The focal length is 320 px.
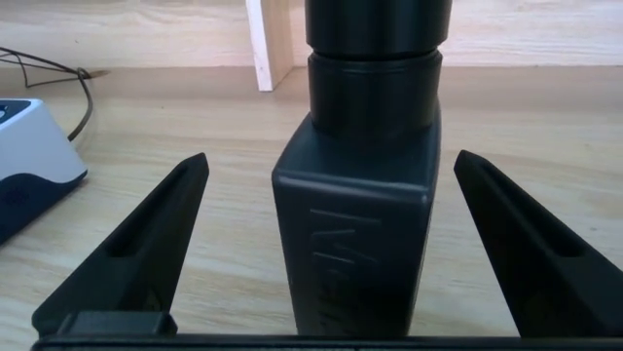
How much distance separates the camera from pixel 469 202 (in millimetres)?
113

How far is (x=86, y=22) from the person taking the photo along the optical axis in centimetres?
49.9

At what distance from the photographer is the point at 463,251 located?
0.17 m

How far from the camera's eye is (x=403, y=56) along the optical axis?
6.7cm

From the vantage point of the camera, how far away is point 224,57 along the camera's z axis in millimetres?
472

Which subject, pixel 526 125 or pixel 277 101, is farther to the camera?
pixel 277 101

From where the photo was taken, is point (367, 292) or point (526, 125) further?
point (526, 125)

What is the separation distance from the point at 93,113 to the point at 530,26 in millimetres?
489

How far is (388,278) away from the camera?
0.07 m

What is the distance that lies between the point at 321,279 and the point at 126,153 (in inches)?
10.49

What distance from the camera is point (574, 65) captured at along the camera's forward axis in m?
0.35

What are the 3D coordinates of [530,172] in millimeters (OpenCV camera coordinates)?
(145, -4, 216)

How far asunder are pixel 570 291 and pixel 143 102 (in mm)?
430

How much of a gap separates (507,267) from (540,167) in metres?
0.17

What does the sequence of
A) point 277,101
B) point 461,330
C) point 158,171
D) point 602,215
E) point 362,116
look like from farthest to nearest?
point 277,101, point 158,171, point 602,215, point 461,330, point 362,116

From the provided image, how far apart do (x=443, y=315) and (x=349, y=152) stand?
0.346 ft

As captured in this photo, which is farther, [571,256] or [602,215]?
[602,215]

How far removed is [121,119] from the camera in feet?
1.17

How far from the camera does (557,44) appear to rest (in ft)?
1.12

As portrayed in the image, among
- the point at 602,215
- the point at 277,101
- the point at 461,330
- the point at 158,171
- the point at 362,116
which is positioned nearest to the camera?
the point at 362,116

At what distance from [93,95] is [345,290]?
48.6cm

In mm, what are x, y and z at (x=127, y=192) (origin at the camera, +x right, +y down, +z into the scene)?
(-132, 11, 234)

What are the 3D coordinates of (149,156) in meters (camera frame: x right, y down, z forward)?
(-0.138, -0.018, 0.278)
